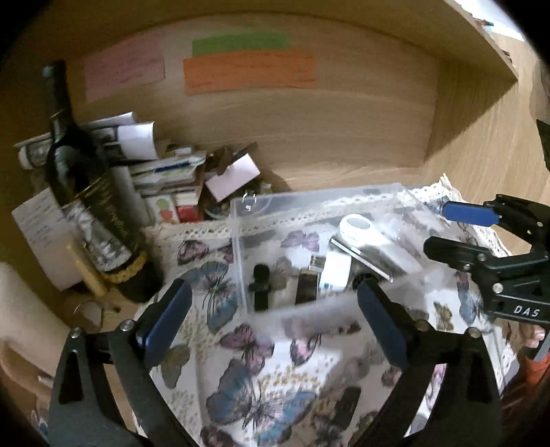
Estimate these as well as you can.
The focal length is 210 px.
* **true distance the surface at x=421, y=197 to the surface at x=344, y=274 (cm):** 31
* **the surface at x=175, y=289 observed depth (cm):** 9
* **far object the surface at x=292, y=204 vs the surface at x=421, y=197:** surface at x=421, y=197
* **nearest to cam (the surface at x=344, y=274|the surface at x=168, y=140):** surface at x=344, y=274
* **the surface at x=387, y=302 camera depth (cm):** 8
